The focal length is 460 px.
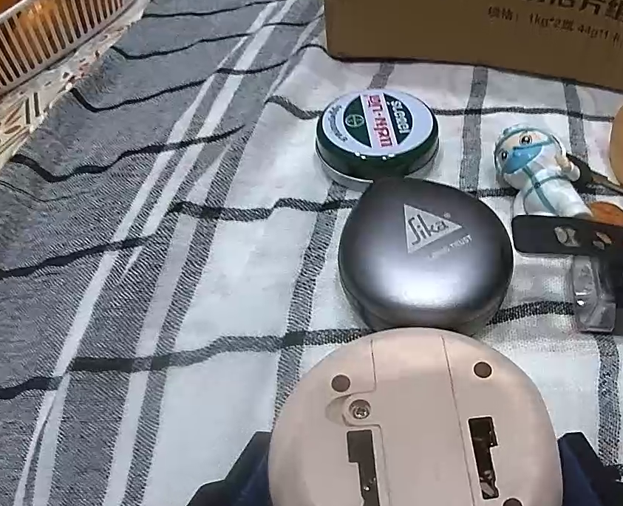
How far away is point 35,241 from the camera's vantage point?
0.640 feet

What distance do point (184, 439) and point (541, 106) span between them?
21.3 cm

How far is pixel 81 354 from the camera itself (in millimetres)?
148

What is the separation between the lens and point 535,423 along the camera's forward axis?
0.084 metres

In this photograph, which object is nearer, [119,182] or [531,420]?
[531,420]

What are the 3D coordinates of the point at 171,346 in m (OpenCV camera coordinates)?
(-0.049, 0.030, 0.148)

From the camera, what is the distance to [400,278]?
0.122m

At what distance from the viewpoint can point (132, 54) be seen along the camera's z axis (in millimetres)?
293

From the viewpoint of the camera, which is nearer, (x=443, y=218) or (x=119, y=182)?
(x=443, y=218)

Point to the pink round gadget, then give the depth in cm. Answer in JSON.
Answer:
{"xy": [412, 470], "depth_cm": 8.3}

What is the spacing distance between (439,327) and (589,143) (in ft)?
0.444

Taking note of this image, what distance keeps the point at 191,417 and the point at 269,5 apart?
0.973 ft

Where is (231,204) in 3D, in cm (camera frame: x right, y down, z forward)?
(-3.2, -1.9, 17.8)

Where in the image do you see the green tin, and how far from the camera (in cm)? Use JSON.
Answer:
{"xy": [379, 134], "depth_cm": 16.9}

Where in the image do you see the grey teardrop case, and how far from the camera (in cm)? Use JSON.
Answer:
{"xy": [427, 256], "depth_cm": 12.3}

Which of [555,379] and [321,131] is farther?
[321,131]

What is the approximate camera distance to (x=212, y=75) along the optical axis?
250mm

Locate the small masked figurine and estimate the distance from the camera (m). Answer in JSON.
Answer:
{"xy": [538, 171], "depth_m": 0.146}

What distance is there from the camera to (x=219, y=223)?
174 mm

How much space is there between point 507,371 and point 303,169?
0.122 m

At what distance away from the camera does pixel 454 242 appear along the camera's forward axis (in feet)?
0.407
